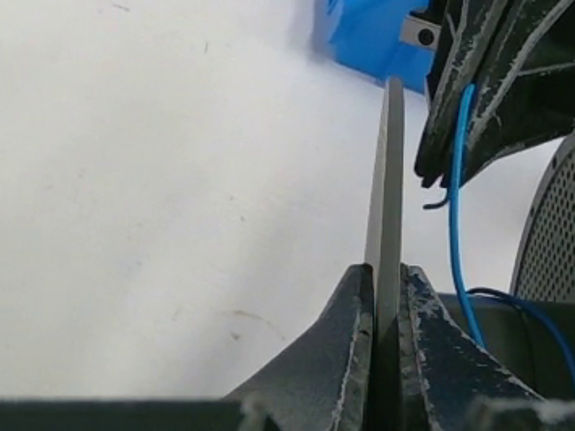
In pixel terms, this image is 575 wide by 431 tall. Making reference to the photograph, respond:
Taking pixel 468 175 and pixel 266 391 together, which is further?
pixel 468 175

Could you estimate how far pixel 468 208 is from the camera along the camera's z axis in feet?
1.880

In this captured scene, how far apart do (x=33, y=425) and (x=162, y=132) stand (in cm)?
47.1

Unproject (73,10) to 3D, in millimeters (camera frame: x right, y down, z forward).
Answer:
(-152, -149, 534)

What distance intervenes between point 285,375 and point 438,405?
0.85 inches

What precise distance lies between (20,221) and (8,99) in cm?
9.2

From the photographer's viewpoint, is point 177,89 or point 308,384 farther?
point 177,89

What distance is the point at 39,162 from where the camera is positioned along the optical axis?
17.54 inches

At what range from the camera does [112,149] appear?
1.548 feet

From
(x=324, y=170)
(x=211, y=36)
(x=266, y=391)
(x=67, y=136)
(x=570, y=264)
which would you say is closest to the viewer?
(x=266, y=391)

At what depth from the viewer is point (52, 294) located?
39.9 centimetres

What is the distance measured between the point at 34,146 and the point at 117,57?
0.348 feet

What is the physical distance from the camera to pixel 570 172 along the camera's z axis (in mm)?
215

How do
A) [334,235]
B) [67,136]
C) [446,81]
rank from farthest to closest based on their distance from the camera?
[334,235]
[67,136]
[446,81]

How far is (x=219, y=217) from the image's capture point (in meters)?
0.472

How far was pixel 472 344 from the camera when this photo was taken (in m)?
0.096

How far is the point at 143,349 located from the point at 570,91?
10.68 inches

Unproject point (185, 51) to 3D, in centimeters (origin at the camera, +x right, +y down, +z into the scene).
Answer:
(-7.6, -12.6, 55.3)

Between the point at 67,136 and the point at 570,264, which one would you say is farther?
the point at 67,136

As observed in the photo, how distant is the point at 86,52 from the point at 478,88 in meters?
0.394

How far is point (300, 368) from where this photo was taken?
0.295 ft

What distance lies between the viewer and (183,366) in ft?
1.318

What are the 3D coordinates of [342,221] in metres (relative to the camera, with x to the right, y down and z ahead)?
(0.041, 0.004, 0.512)
